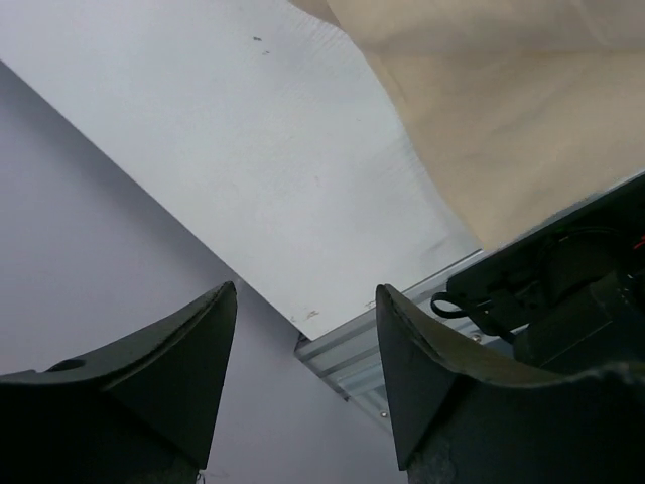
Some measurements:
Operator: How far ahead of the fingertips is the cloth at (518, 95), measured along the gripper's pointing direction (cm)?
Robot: 15.2
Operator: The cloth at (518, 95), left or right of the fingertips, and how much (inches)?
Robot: 5.0 to the right
